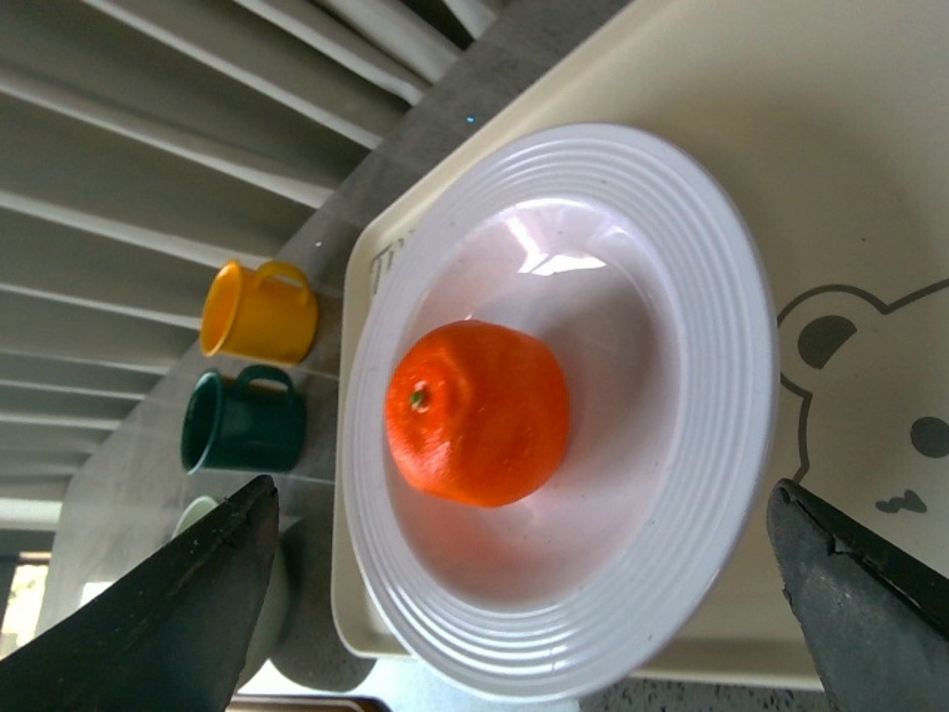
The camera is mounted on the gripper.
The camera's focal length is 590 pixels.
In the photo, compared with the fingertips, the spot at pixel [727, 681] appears lower.
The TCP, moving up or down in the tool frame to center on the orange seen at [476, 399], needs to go 2 inches down.
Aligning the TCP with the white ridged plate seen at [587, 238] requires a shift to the right.
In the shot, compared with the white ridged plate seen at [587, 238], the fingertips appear lower.
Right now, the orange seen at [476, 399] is 4 inches from the gripper tips.
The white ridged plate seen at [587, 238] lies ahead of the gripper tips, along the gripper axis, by 6 inches.
